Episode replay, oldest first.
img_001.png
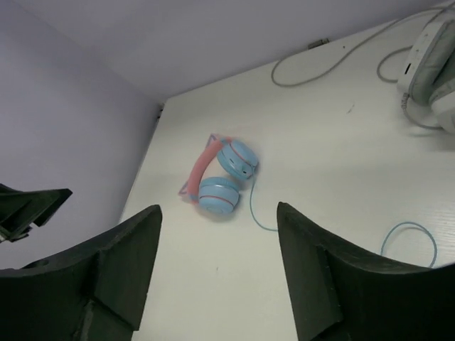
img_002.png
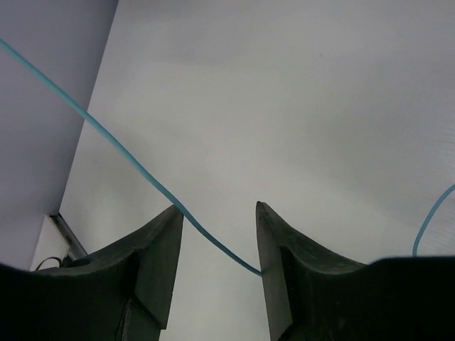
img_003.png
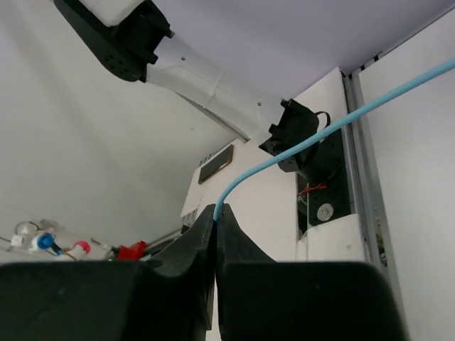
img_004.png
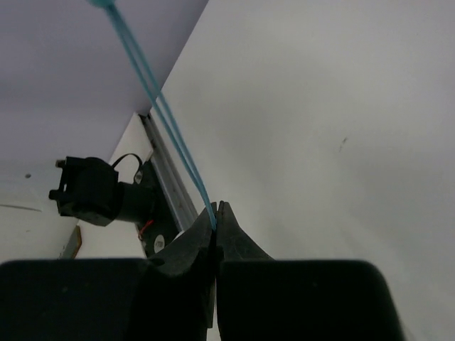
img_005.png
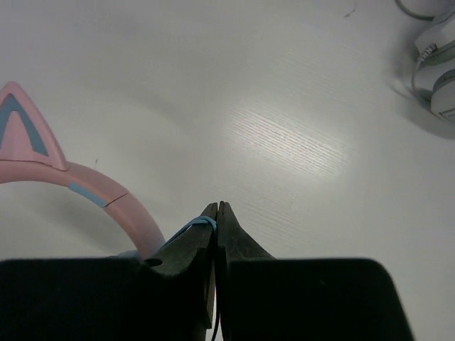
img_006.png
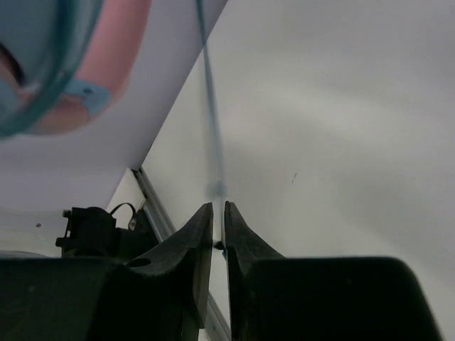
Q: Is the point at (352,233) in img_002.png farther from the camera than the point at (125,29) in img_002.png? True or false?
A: false
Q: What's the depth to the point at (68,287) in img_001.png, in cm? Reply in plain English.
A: The z-distance from the camera to the point at (68,287) in img_001.png is 6.3cm.
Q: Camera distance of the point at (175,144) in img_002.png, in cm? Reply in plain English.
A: The depth of the point at (175,144) in img_002.png is 41.6cm.
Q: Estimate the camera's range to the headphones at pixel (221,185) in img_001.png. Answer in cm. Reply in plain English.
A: The depth of the headphones at pixel (221,185) in img_001.png is 52.4cm.
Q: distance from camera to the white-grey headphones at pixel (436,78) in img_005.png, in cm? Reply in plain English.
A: The white-grey headphones at pixel (436,78) in img_005.png sits 34.9cm from the camera.
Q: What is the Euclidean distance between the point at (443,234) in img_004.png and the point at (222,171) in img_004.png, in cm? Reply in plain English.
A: The actual distance between the point at (443,234) in img_004.png and the point at (222,171) in img_004.png is close to 24.3cm.
